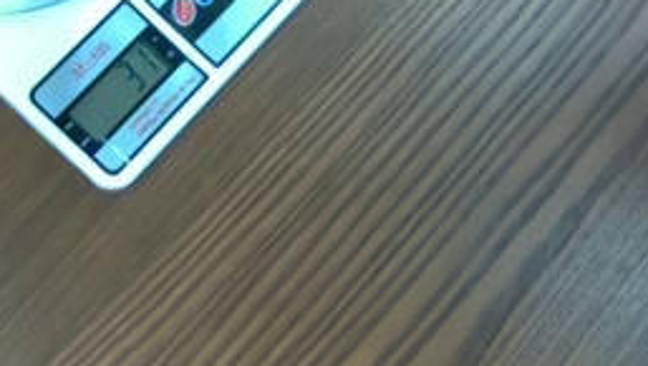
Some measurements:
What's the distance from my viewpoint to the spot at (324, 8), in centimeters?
Maybe 42.4 cm.
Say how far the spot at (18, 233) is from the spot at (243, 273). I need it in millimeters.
Straight line: 106 mm.
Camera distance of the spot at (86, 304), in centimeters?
Roughly 36.3 cm.
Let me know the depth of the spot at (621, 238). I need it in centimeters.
I'd estimate 44.0 cm.
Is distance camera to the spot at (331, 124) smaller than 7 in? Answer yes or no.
no
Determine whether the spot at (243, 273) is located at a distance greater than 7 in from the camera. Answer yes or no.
yes
